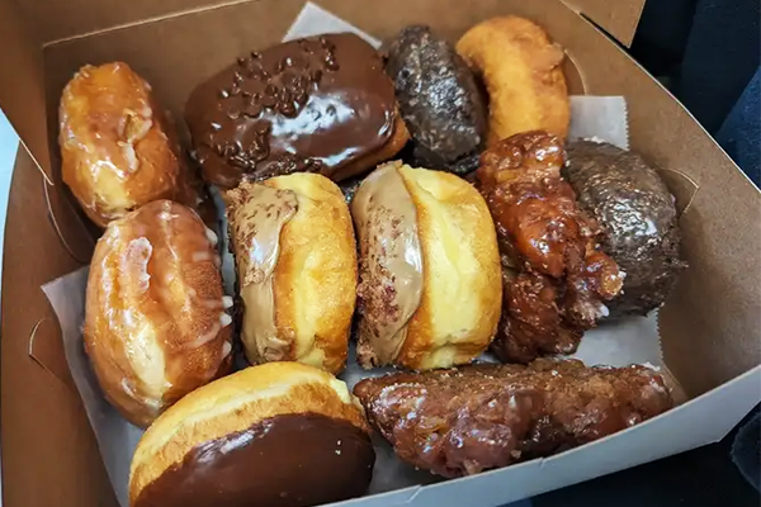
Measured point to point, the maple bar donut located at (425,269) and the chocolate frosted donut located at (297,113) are 4.2 inches apart.
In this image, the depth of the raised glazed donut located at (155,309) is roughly 21.0 inches.
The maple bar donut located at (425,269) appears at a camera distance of 20.6 inches.
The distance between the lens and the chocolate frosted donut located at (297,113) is 23.0 inches.
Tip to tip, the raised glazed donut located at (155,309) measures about 3.6 inches.
